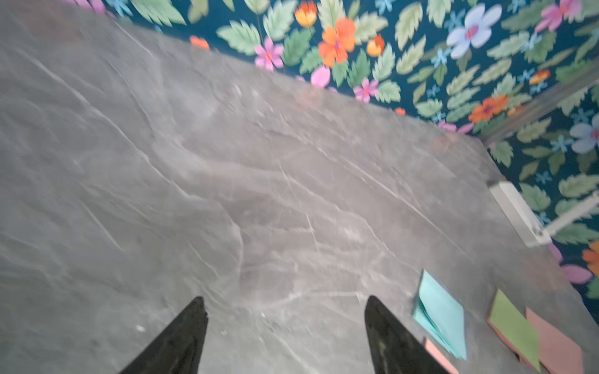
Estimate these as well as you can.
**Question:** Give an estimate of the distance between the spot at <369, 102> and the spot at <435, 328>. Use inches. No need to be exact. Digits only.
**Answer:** 18

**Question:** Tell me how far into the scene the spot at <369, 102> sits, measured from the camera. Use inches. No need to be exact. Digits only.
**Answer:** 21

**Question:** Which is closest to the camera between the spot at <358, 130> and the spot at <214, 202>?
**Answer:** spot at <214, 202>

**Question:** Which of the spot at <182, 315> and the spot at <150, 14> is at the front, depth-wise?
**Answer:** spot at <182, 315>

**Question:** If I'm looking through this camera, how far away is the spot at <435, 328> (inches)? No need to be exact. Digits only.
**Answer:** 11

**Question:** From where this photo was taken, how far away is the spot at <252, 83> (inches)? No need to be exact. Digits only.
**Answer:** 15

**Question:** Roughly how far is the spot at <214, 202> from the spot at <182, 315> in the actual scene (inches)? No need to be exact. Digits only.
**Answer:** 7

